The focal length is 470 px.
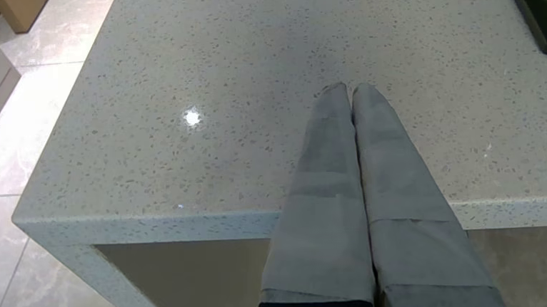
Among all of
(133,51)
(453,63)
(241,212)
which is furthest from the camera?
(133,51)

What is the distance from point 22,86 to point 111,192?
192.0 cm

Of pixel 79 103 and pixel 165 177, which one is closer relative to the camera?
pixel 165 177

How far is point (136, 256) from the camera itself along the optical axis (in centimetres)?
44.0

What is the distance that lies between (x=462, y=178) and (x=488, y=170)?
2.0cm

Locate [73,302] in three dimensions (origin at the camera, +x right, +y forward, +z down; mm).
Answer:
(-557, 1374, 416)

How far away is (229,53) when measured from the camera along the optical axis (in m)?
0.43

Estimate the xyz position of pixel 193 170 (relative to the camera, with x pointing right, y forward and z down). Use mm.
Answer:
(-58, 354, 12)

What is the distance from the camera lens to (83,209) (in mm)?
354

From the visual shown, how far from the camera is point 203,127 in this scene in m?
0.38

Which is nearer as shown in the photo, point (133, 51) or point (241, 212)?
point (241, 212)

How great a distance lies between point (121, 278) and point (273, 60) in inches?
9.31

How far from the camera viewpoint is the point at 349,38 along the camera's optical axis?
41.9 centimetres

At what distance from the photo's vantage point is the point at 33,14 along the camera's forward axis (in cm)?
229.7

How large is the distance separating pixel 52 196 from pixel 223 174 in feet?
0.43

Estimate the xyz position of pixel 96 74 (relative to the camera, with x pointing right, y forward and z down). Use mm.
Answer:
(-162, 436, -73)

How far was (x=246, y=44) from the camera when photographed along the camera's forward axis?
0.43 meters

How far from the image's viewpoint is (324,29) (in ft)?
1.41

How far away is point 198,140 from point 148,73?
10.0 cm

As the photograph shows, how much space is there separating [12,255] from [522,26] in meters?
1.57

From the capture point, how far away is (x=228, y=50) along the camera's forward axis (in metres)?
0.43

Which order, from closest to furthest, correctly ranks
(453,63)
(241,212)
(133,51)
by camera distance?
1. (241,212)
2. (453,63)
3. (133,51)
